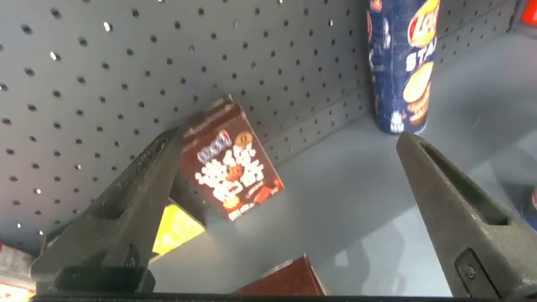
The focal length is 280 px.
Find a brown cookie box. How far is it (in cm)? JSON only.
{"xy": [226, 164], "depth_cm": 31.9}
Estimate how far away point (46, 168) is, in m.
0.282
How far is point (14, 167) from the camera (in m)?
0.268
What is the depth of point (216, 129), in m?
0.285
